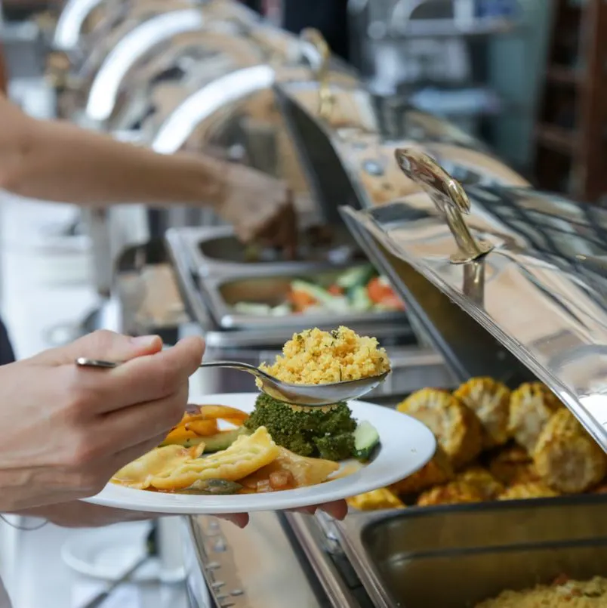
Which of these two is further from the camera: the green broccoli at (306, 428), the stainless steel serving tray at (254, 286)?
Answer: the stainless steel serving tray
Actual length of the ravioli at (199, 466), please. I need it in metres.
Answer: 0.117 m
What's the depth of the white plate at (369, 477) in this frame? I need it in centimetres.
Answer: 97.5 cm
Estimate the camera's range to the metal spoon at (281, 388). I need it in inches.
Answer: 37.2 in
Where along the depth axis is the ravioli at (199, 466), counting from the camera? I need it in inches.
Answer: 39.0 in
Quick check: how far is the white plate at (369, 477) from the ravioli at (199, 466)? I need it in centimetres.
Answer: 11.8 cm
